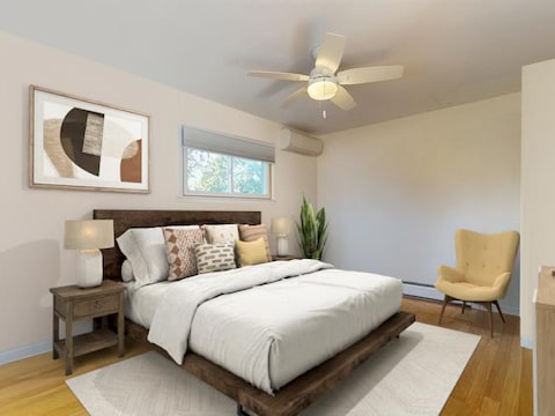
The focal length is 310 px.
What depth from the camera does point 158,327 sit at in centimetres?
224

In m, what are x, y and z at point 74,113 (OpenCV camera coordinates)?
(-1.82, -0.84, 2.83)

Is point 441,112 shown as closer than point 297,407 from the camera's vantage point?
No

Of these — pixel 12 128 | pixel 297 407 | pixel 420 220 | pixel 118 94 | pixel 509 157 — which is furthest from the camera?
pixel 420 220

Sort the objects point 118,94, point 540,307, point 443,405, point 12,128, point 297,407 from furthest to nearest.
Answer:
1. point 118,94
2. point 12,128
3. point 443,405
4. point 297,407
5. point 540,307

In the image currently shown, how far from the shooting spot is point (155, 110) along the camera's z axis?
342 cm

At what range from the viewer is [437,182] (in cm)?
428

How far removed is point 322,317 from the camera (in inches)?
76.8

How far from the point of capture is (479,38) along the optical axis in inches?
98.9

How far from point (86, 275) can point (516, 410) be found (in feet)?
10.2

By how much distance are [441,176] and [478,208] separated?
0.62 m

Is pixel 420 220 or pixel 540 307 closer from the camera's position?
pixel 540 307

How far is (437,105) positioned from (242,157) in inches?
105

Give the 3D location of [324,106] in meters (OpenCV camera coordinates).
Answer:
(0.62, -1.33, 4.13)

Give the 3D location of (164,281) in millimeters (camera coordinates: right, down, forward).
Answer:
(-1022, 666, 2859)

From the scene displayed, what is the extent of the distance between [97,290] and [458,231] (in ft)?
12.3

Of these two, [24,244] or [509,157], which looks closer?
[24,244]

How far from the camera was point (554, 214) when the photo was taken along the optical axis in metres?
2.73

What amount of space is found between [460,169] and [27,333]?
4.93 m

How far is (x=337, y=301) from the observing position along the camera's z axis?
217 centimetres

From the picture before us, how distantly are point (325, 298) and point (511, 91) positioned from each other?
3.40m

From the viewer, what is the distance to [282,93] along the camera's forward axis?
363 centimetres

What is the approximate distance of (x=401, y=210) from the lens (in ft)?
15.1
